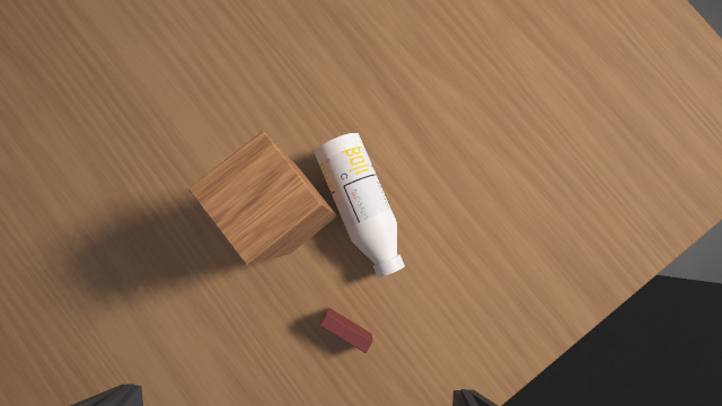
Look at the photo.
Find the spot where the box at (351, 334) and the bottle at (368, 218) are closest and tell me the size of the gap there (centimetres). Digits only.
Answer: 5.6
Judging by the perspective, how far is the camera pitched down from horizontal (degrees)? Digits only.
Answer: 85
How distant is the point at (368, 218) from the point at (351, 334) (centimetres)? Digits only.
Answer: 11.6
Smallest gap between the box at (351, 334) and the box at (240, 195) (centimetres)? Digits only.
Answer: 7.1
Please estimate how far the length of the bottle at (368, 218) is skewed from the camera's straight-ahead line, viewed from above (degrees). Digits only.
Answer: 20
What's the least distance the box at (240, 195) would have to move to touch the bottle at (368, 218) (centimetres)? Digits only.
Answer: 0.4
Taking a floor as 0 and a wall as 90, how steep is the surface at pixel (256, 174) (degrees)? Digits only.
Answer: 0
